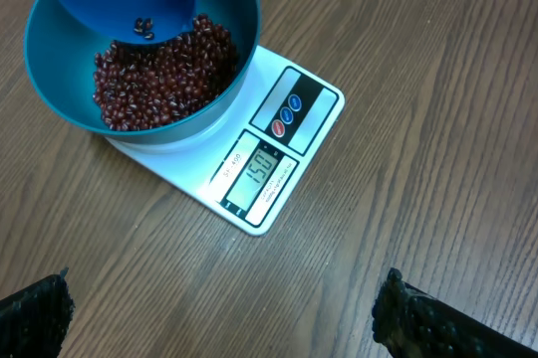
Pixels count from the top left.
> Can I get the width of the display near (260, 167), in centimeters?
2.1cm
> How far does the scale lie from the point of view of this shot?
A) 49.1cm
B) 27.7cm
B
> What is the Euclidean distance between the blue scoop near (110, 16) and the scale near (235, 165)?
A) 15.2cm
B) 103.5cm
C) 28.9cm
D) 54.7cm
A
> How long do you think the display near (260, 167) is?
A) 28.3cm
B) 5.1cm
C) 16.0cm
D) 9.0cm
B
